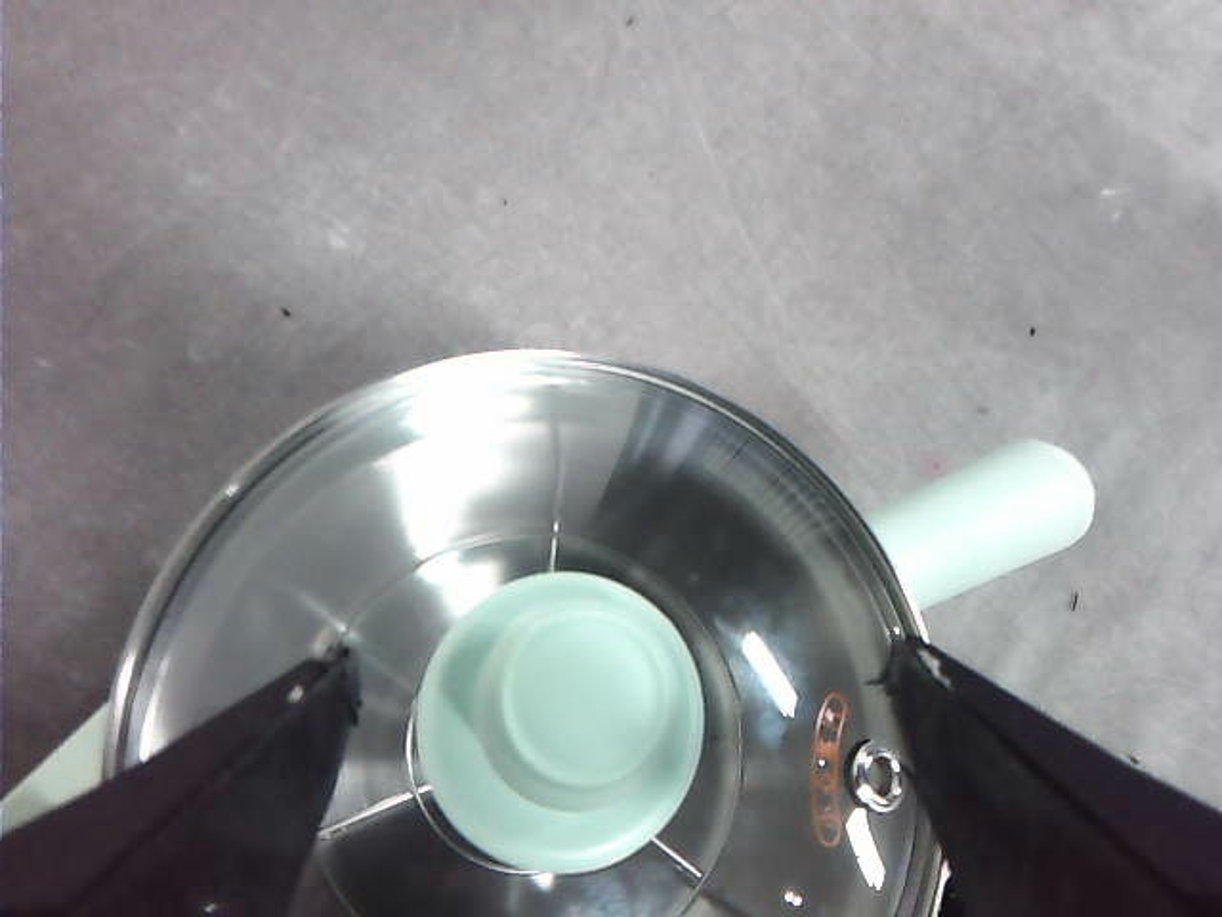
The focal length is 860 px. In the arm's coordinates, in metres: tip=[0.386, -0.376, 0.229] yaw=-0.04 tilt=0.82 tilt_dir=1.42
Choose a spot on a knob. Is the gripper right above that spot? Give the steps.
Knob: pixel (560, 717)
Where the gripper would land: (626, 680)
Offset right in the picture ≈ -0.010 m
Offset up in the picture ≈ -0.004 m
Picture right, in the arm's axes = (cos(yaw), sin(yaw)) = (cos(-0.04), sin(-0.04)) = (0.999, -0.040)
Picture up, in the arm's axes = (-sin(yaw), cos(yaw)) = (0.040, 0.999)
Move = offset right × picture right + offset up × picture up = -0.010 × (0.999, -0.040) + (-0.004) × (0.040, 0.999) = (-0.010, -0.004) m
Goal = tip + move = (0.386, -0.376) + (-0.010, -0.004) = (0.376, -0.380) m
Distance to move = √((-0.010)² + (-0.004)²) = 0.011 m
Lined up (within 0.02 m)? 0.011 < 0.02, so yes
